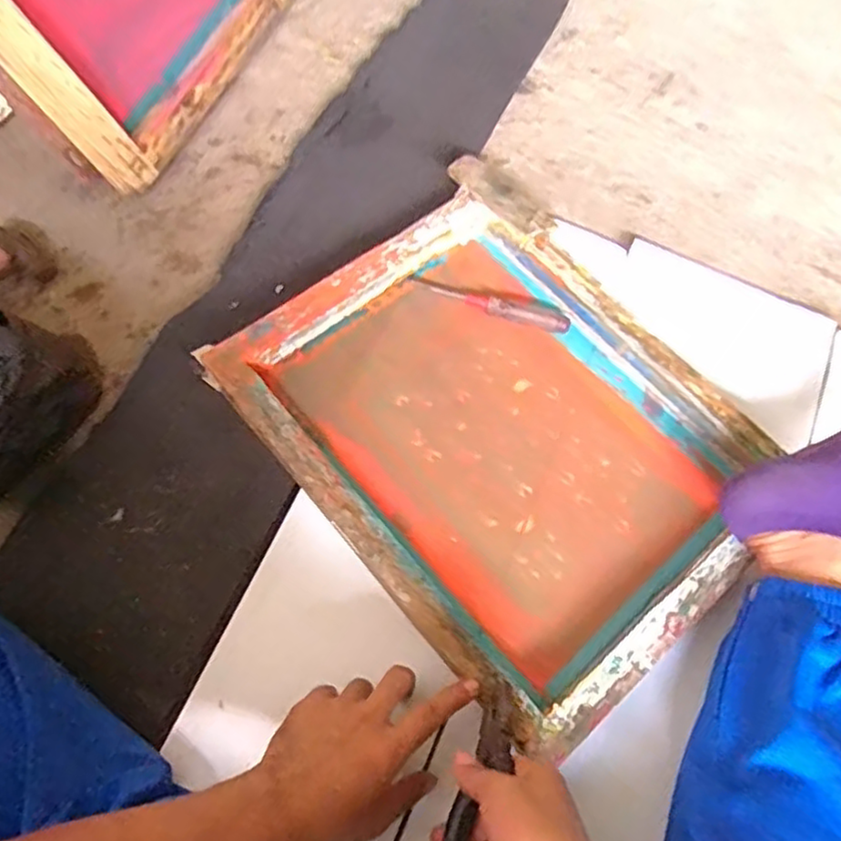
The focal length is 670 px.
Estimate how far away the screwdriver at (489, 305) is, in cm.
70.5
